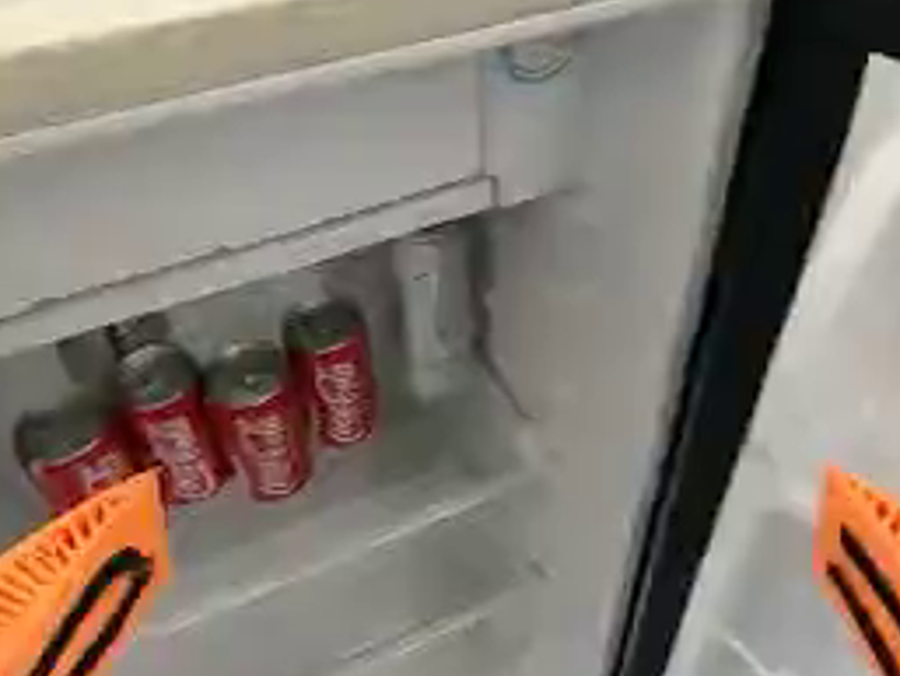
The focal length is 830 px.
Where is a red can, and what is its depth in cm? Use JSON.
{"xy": [327, 338], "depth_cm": 54.0}
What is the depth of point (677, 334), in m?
0.393
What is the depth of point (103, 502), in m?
0.159
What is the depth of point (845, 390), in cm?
30.0
